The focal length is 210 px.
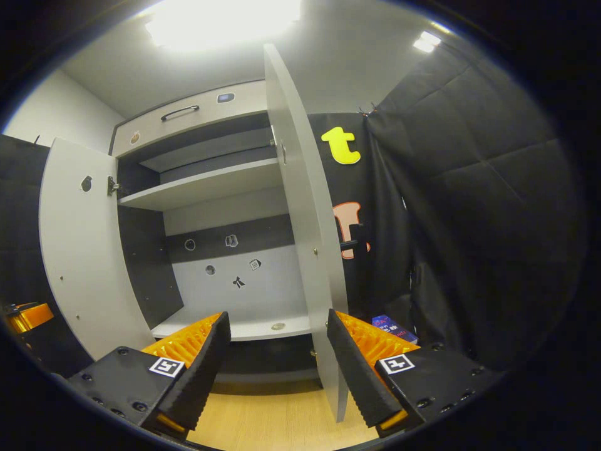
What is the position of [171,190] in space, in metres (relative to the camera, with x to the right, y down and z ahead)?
(-0.316, -0.103, 0.416)

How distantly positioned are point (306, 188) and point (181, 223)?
25.36 inches

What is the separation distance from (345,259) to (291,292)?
416mm

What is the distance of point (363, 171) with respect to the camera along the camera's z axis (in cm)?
107.5

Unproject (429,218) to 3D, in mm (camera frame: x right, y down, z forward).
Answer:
(621, -39, 820)

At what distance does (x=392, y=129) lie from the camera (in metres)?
0.90

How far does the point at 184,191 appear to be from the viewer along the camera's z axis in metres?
0.46

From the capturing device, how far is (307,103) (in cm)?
110.1

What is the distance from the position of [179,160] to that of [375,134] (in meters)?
1.08

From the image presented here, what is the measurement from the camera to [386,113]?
90.4 centimetres

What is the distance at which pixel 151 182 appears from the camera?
0.55 m

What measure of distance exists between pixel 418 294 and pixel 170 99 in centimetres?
144.1

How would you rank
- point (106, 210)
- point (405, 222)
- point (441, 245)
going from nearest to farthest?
point (106, 210) < point (441, 245) < point (405, 222)

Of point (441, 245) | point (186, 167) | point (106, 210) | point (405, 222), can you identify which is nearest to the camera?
point (106, 210)

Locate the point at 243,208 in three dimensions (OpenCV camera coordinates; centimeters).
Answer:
(-20.1, -7.0, 68.3)

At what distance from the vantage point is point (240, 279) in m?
0.67

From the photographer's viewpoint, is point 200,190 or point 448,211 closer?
point 200,190

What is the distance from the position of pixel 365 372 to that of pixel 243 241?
65.6cm

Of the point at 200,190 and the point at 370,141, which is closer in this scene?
the point at 200,190

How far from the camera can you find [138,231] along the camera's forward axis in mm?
471

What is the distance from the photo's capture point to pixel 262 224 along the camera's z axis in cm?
69.3

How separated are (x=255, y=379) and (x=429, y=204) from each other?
113.5cm

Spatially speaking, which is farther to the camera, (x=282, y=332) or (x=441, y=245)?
(x=441, y=245)
